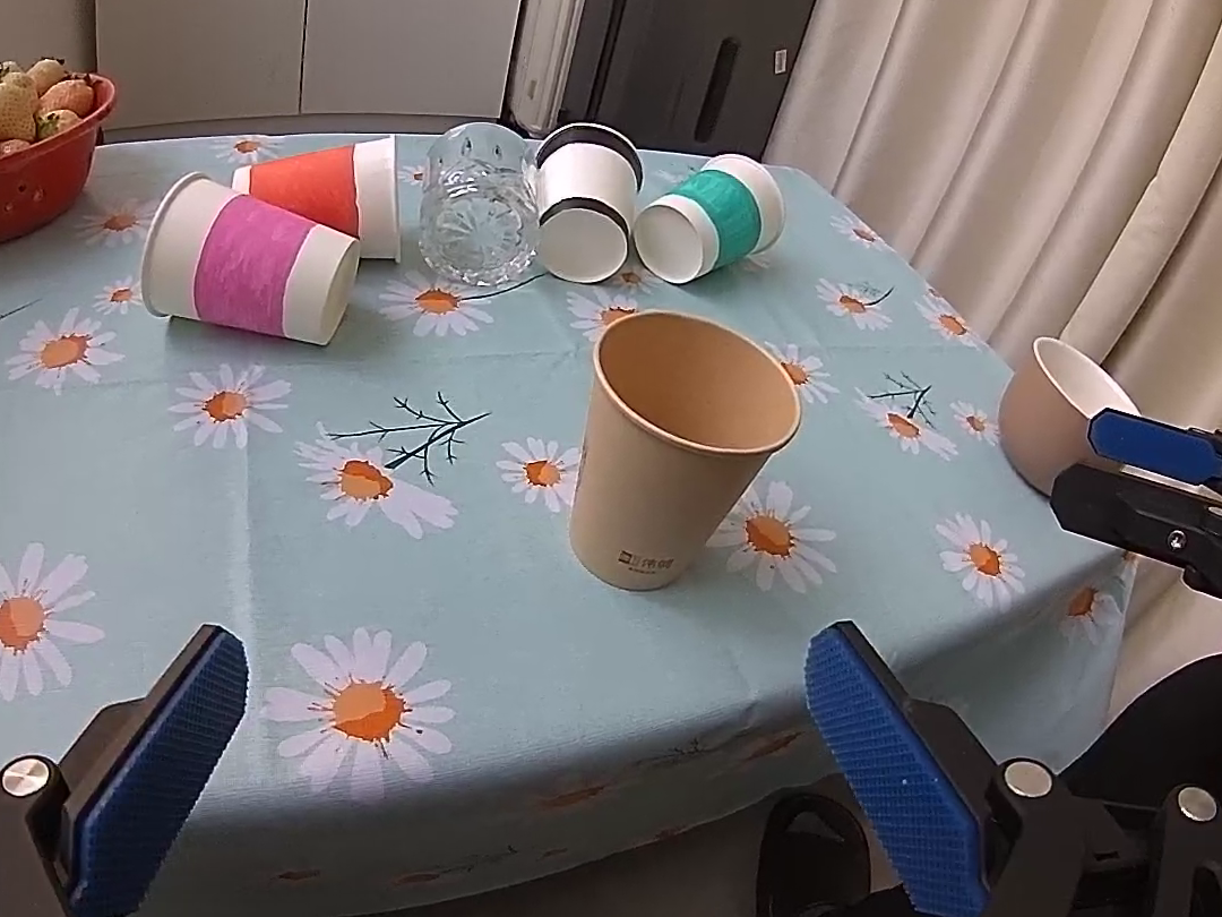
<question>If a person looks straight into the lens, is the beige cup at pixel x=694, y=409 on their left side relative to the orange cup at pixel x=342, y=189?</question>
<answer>Yes.</answer>
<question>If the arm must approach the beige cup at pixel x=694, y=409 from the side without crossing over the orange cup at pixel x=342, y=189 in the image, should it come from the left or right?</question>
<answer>Right.</answer>
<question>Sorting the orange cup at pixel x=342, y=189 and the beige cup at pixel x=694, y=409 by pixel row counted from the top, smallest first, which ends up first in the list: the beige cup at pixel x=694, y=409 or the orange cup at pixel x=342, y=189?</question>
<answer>The orange cup.</answer>
